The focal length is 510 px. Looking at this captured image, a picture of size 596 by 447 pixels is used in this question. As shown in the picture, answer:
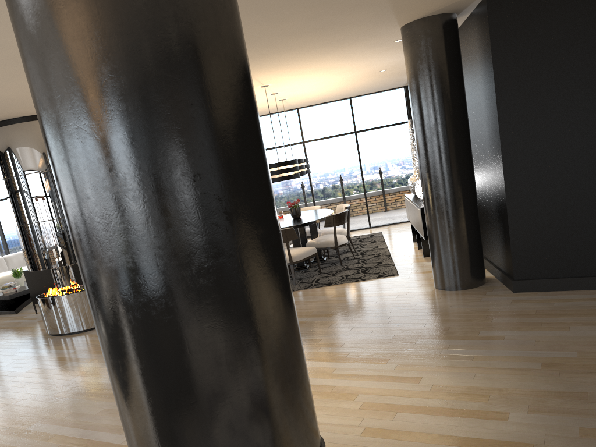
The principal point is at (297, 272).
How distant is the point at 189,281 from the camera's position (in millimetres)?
2033

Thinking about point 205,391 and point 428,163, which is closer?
point 205,391

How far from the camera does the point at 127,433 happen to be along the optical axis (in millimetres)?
2255

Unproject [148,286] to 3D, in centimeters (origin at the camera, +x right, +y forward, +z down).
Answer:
(-59, 202, 5)

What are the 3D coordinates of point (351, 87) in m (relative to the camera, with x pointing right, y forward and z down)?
(0.93, 8.95, -3.24)

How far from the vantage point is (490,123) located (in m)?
4.99

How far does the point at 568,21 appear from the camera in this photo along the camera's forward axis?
14.1 feet

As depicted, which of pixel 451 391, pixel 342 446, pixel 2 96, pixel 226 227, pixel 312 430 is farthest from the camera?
pixel 2 96

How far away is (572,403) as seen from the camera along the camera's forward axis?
9.64ft

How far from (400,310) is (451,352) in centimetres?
127

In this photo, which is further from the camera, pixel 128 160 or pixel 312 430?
pixel 312 430

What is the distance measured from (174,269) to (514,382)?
93.8 inches

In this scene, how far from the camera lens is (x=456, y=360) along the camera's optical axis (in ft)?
12.4

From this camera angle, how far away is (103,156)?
1916 mm

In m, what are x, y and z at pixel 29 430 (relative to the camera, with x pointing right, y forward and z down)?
(-2.06, 3.95, 1.21)

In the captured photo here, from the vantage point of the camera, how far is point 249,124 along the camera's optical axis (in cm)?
213

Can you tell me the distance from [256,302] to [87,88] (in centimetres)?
104

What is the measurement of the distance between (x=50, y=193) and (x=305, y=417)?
5.24 metres

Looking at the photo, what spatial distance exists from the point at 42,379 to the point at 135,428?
3.48m

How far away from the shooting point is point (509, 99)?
4.65m

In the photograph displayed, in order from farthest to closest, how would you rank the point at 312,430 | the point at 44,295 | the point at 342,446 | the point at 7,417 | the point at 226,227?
the point at 44,295
the point at 7,417
the point at 342,446
the point at 312,430
the point at 226,227

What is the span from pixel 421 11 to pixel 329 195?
641cm

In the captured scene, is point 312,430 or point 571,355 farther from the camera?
point 571,355
